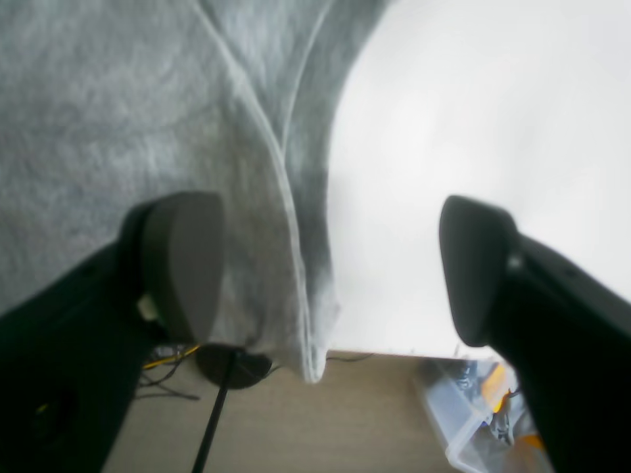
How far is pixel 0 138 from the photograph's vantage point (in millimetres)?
159

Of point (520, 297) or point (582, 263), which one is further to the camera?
point (582, 263)

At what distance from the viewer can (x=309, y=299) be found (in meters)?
0.181

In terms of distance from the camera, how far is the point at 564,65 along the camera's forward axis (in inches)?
6.64

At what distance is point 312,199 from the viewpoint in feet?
0.562

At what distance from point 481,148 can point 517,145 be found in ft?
0.062

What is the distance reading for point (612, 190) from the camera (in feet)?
0.599

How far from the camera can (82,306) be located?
0.209ft

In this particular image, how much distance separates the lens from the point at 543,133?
0.175 m

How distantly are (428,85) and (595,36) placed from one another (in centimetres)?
8.5

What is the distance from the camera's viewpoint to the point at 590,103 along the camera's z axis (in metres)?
0.173

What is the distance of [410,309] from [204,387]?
83.1cm

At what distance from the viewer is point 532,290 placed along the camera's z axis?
2.60 inches

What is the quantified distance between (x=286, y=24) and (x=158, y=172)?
0.086 metres

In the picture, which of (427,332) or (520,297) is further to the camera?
(427,332)

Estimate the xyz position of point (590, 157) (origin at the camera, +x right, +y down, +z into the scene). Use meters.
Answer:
(0.142, -0.040, 0.179)

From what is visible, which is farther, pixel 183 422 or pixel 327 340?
pixel 183 422

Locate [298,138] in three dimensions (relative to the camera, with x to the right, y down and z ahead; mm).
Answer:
(-8, -45, 165)

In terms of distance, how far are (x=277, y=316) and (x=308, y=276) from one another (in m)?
0.024

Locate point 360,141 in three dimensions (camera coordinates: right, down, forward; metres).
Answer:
(0.022, -0.046, 0.172)

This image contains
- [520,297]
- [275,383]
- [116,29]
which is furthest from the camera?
[275,383]

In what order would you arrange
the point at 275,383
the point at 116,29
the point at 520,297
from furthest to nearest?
the point at 275,383, the point at 116,29, the point at 520,297

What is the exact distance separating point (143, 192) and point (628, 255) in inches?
10.00
